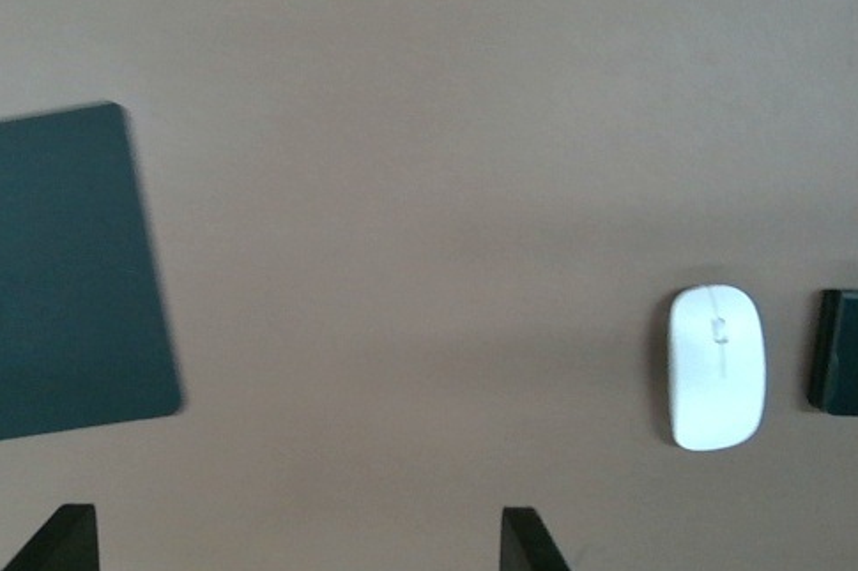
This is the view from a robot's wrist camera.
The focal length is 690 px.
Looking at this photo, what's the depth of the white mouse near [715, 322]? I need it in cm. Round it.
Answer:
roughly 44 centimetres
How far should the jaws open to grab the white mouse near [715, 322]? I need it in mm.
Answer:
roughly 61 millimetres
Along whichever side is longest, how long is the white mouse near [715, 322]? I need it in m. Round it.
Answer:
roughly 0.11 metres
